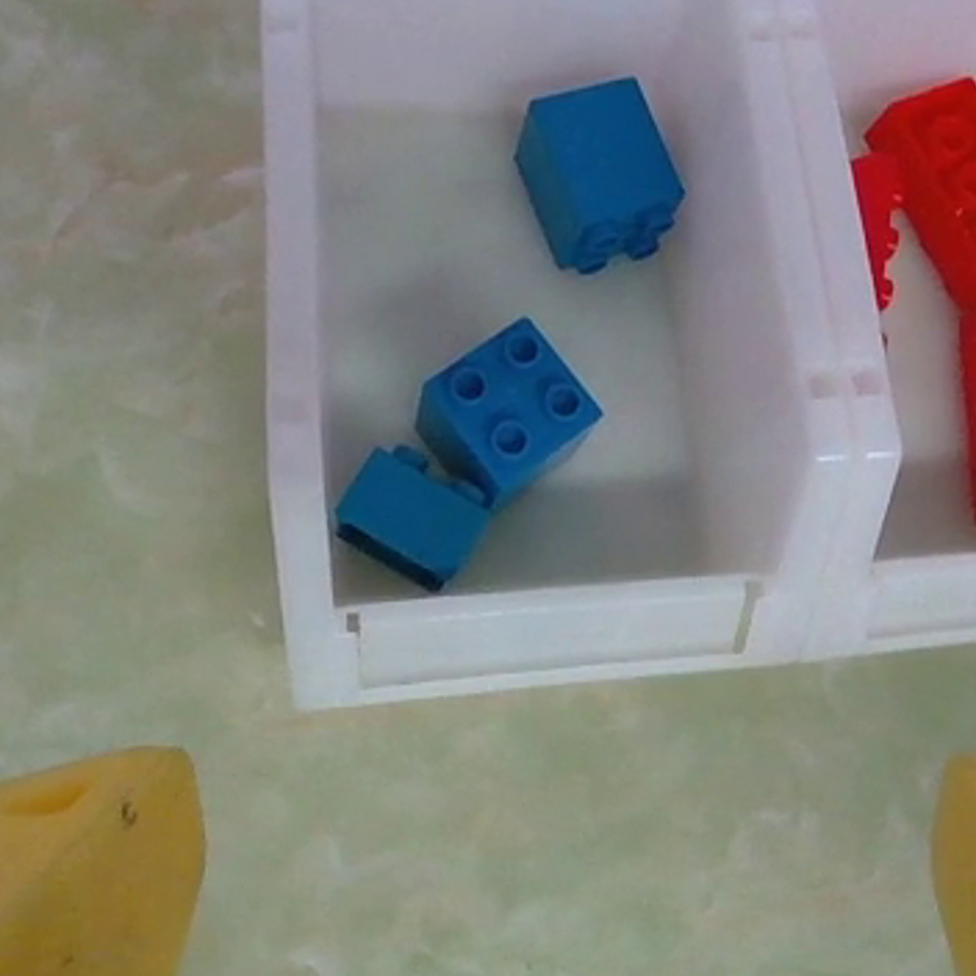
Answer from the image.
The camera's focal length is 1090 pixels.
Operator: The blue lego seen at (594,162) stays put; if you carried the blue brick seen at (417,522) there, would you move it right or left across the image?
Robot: right
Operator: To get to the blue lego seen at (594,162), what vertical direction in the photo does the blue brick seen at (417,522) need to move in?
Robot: up
